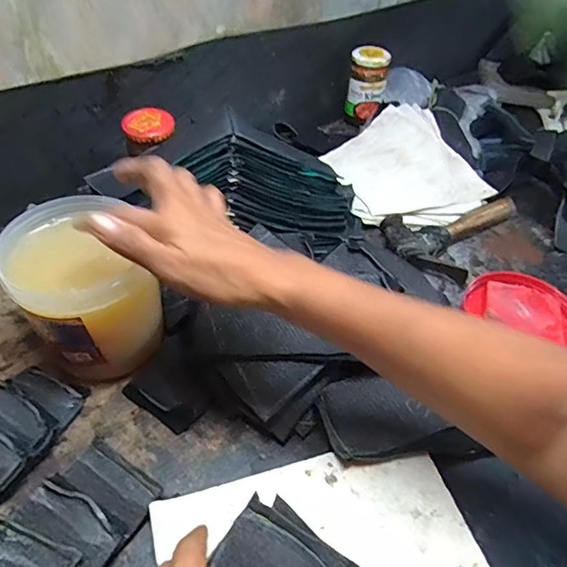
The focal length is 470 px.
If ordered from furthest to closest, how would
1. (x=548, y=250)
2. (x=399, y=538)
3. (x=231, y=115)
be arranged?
1. (x=548, y=250)
2. (x=231, y=115)
3. (x=399, y=538)

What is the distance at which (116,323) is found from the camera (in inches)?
16.18

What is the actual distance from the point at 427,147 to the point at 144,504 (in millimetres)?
563

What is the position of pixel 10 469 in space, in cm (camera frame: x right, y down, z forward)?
(-20.8, 14.1, 35.6)

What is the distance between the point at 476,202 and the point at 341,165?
19.2 centimetres

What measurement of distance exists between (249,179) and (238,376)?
0.227 m

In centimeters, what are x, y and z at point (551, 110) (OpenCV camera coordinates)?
(47.7, -30.8, 83.1)

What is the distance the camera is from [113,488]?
366 mm

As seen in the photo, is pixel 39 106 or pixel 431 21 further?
pixel 431 21

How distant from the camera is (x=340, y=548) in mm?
331

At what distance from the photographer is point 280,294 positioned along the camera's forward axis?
304 millimetres

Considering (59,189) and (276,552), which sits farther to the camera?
(59,189)

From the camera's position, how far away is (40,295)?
35.7 centimetres

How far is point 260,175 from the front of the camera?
1.703ft

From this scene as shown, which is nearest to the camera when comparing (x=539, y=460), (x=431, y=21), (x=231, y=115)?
(x=539, y=460)

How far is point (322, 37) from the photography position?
725 mm

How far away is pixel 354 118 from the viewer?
0.781 meters

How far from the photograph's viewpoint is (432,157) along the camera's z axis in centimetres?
65.6

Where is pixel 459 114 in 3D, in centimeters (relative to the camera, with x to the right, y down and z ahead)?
(28.1, -27.0, 74.8)

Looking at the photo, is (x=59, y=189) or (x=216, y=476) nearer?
(x=216, y=476)

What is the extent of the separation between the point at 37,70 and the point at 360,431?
1.678ft

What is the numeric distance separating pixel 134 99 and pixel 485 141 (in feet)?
1.772

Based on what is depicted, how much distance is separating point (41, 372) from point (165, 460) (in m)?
0.148
